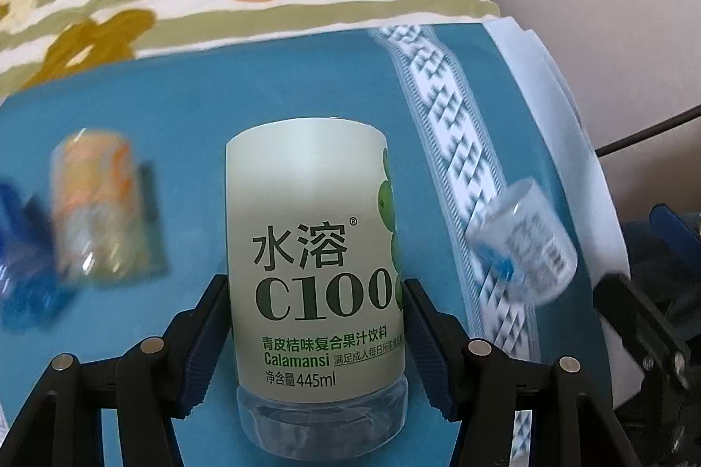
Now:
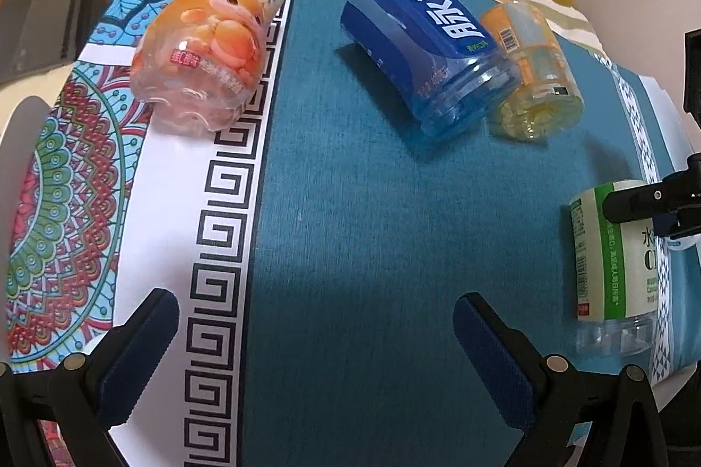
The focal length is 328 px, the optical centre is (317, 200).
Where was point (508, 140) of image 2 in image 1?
[114, 287]
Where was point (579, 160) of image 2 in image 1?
hidden
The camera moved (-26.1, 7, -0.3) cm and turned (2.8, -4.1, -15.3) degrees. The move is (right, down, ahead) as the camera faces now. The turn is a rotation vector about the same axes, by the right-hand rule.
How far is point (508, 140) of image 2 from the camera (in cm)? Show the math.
Same point in image 1: (114, 287)
Lens distortion: too large to triangulate
Depth ≈ 19.1 cm
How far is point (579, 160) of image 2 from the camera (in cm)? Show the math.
Same point in image 1: hidden, so can't triangulate
Depth ≈ 20.3 cm
